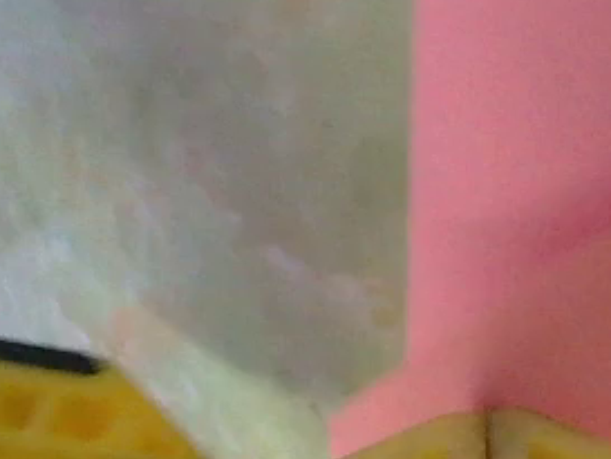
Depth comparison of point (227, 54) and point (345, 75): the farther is point (227, 54).
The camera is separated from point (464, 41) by 114 millimetres.
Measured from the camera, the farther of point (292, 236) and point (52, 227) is point (52, 227).
